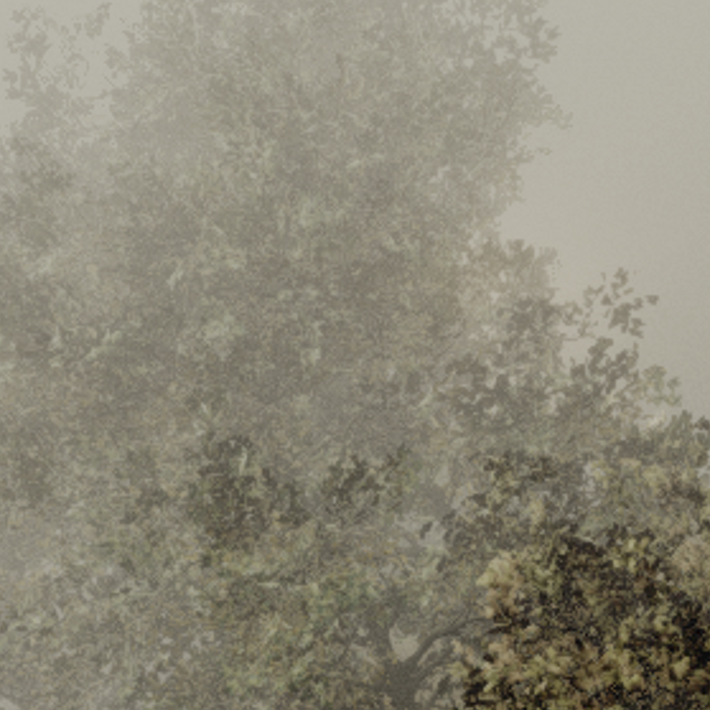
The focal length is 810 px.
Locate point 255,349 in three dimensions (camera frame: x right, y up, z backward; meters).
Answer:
(-1.29, 0.00, -11.40)

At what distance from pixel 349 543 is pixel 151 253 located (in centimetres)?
515

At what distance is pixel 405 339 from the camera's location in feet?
38.4

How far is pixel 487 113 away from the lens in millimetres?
15069

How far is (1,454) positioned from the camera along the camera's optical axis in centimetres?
1092

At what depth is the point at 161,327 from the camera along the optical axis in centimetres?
1135

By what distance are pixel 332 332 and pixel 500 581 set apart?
21.0 feet

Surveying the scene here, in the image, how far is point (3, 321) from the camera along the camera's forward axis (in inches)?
428

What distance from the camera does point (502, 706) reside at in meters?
6.48

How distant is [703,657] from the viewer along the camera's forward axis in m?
5.57

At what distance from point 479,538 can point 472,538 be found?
11 centimetres

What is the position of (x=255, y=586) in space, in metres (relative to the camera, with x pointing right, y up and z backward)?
(-1.10, -2.72, -9.37)

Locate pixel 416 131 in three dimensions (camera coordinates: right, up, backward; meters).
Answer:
(1.00, 3.29, -12.64)

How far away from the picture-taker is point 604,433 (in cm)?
1267

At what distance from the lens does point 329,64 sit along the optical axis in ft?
52.6

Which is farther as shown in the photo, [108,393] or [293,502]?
[108,393]

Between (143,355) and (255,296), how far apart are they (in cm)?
186

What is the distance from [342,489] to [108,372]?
3897 millimetres

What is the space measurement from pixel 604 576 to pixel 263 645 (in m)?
4.06
